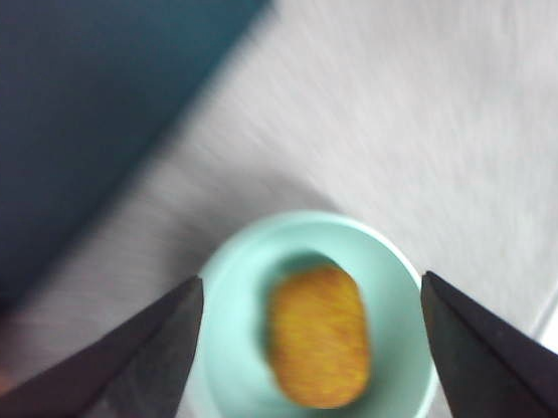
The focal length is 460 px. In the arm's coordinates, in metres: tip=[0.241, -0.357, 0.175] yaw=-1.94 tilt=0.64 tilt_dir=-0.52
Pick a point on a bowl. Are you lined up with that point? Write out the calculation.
Bowl: at (231, 380)
Spot straight below the gripper: (291, 297)
Offset right in the picture ≈ -0.031 m
Offset up in the picture ≈ -0.043 m
Picture right, in the arm's axes = (cos(yaw), sin(yaw)) = (cos(-1.94), sin(-1.94)) = (-0.361, -0.933)
Picture up, in the arm's axes = (-sin(yaw), cos(yaw)) = (0.933, -0.361)
Move = offset right × picture right + offset up × picture up = -0.031 × (-0.361, -0.933) + (-0.043) × (0.933, -0.361) = (-0.029, 0.044) m
New position = tip + move = (0.241, -0.357) + (-0.029, 0.044) = (0.212, -0.313) m
Length of the move = √((-0.029)² + 0.044²) = 0.053 m
Lined up (within 0.02 m)? 0.053 ≥ 0.02, so no
